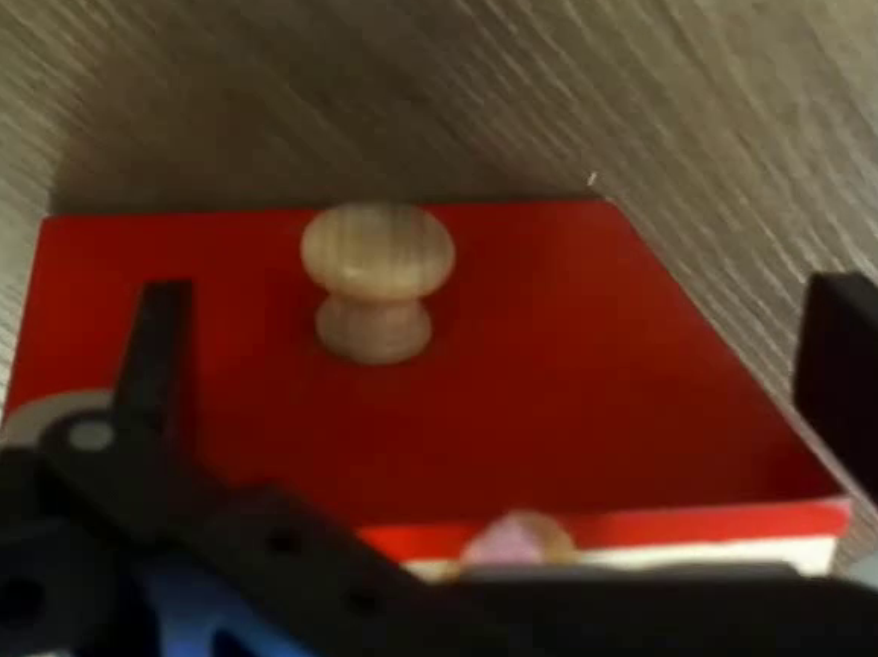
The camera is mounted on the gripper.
Give the depth of the round wooden knob at <378, 248> relative to the camera. I need it in centimetres. Roughly is fine. Answer in JSON. -> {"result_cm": 19}
Planning a pinch grasp on the round wooden knob at <378, 248>: how wide is it in centimetres? Roughly is fine. Answer in JSON. -> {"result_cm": 2}
